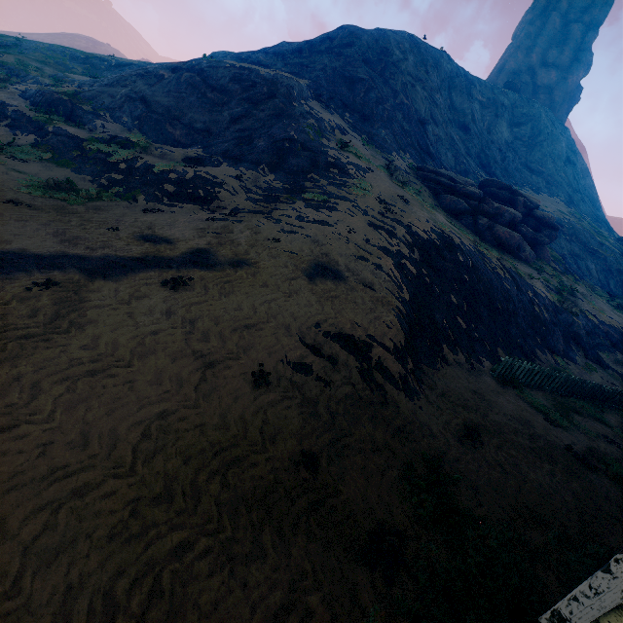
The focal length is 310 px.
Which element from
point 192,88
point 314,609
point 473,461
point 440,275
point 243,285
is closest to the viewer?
point 314,609

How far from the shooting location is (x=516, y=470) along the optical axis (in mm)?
7527

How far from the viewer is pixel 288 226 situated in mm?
12836

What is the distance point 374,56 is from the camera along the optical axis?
33.9 m

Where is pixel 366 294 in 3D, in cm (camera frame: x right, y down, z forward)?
(182, -56, 1030)

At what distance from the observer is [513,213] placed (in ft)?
81.7

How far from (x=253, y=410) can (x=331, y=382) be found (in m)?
2.11

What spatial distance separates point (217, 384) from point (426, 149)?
3455cm

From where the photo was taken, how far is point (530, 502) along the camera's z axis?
263 inches

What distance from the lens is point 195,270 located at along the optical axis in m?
8.92

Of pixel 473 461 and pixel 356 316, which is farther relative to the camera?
pixel 356 316

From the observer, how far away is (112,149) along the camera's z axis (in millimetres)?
17562

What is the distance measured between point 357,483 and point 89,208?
44.8 feet

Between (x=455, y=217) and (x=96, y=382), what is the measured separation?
81.9 ft

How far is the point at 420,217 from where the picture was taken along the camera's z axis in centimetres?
1698

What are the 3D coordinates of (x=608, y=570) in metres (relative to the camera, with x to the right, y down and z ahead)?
(1.92, 1.68, 2.01)

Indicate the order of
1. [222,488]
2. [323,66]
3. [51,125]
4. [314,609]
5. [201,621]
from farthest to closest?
[323,66] → [51,125] → [222,488] → [314,609] → [201,621]

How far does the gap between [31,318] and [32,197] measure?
8.89 m

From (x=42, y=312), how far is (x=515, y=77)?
88171 mm

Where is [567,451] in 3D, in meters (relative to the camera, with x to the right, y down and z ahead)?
(7.63, 4.17, 9.30)

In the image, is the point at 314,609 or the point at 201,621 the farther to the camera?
the point at 314,609

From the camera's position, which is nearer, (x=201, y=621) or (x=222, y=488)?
(x=201, y=621)

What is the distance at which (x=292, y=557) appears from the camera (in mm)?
4062
